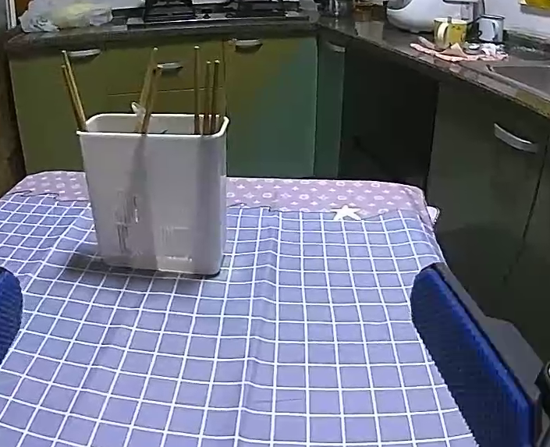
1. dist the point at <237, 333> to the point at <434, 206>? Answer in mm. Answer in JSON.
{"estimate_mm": 941}
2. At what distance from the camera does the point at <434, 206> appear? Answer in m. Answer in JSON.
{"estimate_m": 1.24}
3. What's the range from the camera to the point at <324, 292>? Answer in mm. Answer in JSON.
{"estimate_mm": 489}
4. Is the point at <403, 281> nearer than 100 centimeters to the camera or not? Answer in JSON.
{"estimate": true}
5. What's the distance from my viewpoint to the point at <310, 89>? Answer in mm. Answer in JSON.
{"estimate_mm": 2000}
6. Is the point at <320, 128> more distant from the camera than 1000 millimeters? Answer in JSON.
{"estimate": true}
